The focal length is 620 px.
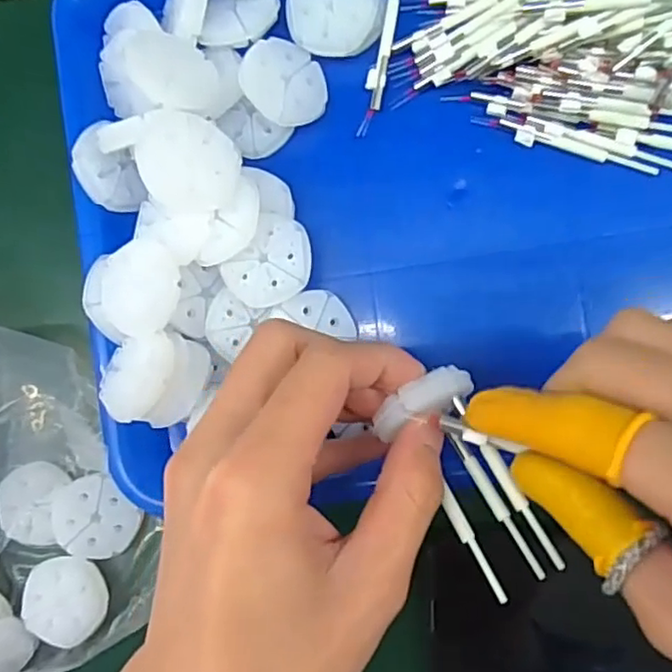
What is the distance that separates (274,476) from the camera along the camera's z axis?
0.561 feet

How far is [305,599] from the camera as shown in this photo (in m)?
0.175

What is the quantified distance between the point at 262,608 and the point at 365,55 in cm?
23.1

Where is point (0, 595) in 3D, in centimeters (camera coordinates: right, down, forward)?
(-15.6, 12.1, 29.2)

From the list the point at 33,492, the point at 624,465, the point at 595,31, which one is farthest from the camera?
the point at 33,492

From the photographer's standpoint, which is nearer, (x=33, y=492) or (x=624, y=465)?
(x=624, y=465)

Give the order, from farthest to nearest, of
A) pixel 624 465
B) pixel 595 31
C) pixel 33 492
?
1. pixel 33 492
2. pixel 595 31
3. pixel 624 465

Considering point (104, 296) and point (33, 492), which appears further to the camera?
point (33, 492)

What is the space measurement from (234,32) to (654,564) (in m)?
0.262

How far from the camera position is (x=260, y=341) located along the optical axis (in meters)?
0.204

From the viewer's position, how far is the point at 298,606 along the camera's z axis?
0.571 feet

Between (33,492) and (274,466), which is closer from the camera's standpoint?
(274,466)

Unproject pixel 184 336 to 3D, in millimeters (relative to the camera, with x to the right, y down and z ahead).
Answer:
(-64, 1, 269)

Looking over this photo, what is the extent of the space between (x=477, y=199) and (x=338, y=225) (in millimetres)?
63

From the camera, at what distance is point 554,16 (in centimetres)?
25.3

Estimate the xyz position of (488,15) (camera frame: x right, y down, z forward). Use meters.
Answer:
(0.064, -0.134, 0.265)

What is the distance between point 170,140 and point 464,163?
12.4 centimetres

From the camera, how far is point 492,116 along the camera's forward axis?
0.273m

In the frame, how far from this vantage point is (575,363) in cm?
18.6

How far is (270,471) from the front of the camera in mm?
171

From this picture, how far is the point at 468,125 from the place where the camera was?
0.901ft

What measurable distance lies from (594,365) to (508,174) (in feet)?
0.395

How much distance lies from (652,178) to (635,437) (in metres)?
0.152
